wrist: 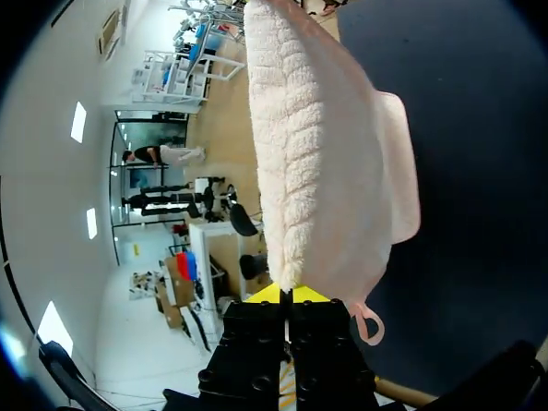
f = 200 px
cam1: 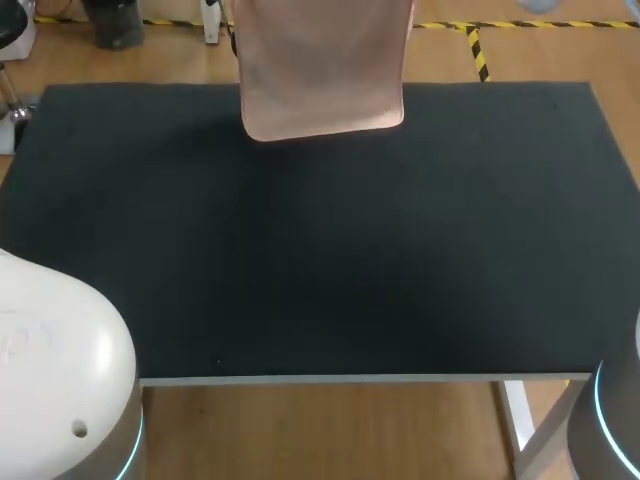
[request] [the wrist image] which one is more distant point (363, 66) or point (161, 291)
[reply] point (161, 291)
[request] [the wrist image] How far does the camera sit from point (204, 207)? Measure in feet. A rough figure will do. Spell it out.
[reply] eight feet
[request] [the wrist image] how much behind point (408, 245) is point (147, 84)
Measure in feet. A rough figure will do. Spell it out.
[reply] seven feet
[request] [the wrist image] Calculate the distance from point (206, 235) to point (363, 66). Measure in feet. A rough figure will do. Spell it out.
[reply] five feet
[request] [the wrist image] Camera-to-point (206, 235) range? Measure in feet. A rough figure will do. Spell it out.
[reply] five feet
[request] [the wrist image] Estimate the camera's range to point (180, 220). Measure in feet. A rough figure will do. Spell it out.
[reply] fifteen feet
